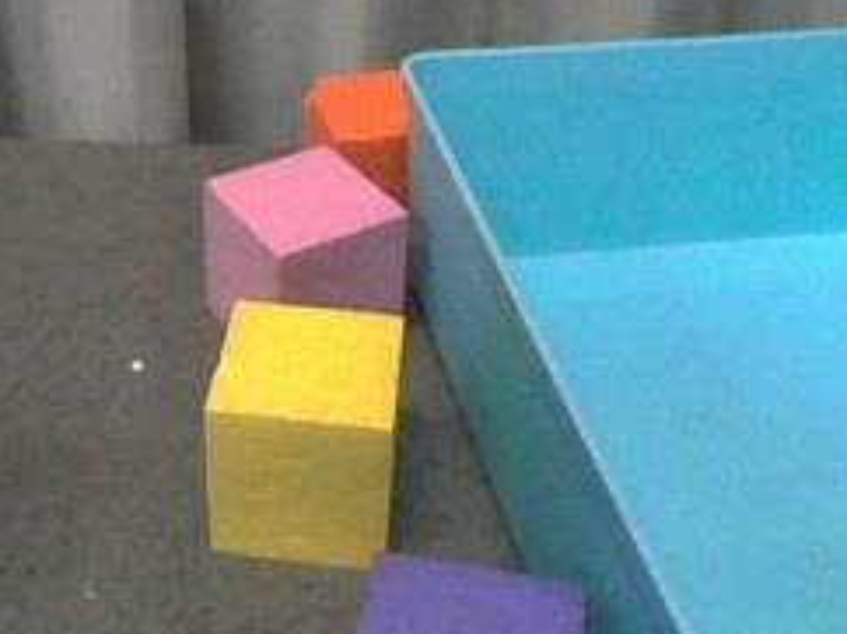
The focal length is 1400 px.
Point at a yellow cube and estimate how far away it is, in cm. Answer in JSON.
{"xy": [299, 418], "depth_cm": 43.2}
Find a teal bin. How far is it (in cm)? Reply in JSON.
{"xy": [733, 278], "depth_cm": 60.5}
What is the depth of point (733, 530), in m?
0.474
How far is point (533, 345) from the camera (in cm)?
40.2
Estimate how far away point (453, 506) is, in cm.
48.9
